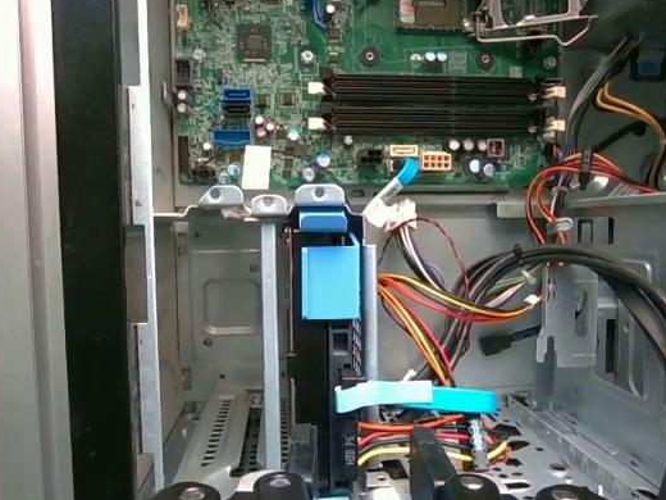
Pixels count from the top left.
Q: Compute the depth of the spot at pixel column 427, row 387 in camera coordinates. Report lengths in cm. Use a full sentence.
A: From where the picture was taken, the spot at pixel column 427, row 387 is about 17.6cm away.
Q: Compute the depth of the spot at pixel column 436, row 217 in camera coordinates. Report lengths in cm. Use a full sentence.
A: From where the picture was taken, the spot at pixel column 436, row 217 is about 33.5cm away.
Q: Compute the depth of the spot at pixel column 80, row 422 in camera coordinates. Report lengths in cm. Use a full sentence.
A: From where the picture was taken, the spot at pixel column 80, row 422 is about 15.7cm away.
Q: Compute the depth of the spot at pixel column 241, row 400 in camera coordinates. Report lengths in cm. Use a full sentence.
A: From where the picture was taken, the spot at pixel column 241, row 400 is about 31.3cm away.
